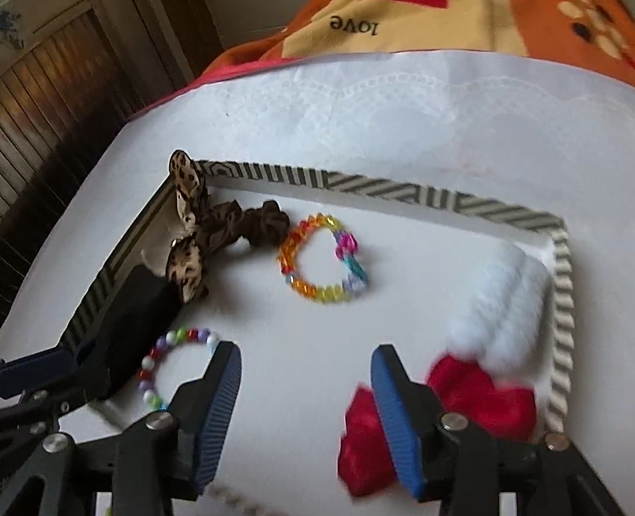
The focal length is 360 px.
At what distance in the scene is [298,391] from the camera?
212 mm

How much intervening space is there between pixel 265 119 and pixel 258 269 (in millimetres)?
159

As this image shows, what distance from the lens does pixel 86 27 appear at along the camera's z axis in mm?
402

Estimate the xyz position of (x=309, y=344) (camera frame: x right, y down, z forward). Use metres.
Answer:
(-0.005, 0.056, 0.229)

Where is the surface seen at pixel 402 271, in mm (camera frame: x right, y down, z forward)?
(60, 10, 247)

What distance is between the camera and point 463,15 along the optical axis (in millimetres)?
292

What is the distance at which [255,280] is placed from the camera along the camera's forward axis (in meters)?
0.26

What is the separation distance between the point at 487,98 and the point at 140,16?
617 millimetres

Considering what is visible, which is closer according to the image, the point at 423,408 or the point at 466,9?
the point at 423,408

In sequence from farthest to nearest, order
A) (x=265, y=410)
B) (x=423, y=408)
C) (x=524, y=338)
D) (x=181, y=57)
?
(x=181, y=57) > (x=265, y=410) > (x=524, y=338) > (x=423, y=408)

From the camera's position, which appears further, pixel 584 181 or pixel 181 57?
pixel 181 57

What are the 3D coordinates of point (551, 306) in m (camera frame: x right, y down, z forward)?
(0.153, 0.031, 0.196)

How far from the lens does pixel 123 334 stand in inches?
8.76

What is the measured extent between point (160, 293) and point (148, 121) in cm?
27.9

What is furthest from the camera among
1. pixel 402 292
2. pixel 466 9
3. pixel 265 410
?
pixel 466 9

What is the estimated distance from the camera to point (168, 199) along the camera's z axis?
31.0 centimetres

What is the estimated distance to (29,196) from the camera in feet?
1.30

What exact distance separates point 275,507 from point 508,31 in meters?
0.46

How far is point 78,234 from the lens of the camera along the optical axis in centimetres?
33.9

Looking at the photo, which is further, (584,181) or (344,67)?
(344,67)

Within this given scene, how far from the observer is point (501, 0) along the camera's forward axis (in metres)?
0.30

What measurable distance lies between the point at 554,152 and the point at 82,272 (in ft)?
1.49

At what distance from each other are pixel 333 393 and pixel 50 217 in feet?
1.64
